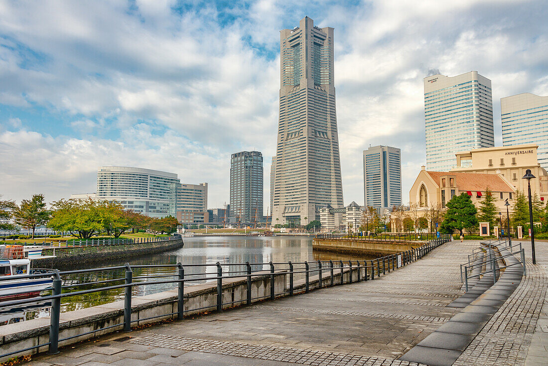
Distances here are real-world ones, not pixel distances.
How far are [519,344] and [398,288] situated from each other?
11.7 m

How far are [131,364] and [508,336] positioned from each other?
21.9 ft

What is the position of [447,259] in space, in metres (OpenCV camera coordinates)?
(17.16, 7.56, 36.81)

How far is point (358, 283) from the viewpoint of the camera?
2041 cm

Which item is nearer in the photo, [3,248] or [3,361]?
[3,361]

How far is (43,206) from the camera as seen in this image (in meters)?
72.4

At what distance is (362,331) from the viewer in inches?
307

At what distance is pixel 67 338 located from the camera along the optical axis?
258 inches

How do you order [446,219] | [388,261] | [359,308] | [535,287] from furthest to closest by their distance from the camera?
1. [446,219]
2. [388,261]
3. [535,287]
4. [359,308]

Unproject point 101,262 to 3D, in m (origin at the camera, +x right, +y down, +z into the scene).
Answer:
(-23.90, 10.97, 51.72)

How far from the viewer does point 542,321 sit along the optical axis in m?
8.08

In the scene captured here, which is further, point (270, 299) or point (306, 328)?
point (270, 299)

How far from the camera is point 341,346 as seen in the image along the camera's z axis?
6.60 m

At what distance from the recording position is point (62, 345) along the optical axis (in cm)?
660

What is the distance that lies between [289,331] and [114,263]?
163ft

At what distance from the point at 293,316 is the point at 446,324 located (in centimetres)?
357

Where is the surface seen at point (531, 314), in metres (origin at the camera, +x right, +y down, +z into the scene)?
(6.19, 3.17, 8.95)

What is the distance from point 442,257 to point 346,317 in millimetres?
34438

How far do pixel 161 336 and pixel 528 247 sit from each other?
4584 cm

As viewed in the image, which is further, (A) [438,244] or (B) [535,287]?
(A) [438,244]

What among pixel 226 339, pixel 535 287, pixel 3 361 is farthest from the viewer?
pixel 535 287

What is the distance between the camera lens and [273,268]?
43.4 feet

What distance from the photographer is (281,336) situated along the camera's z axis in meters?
7.33
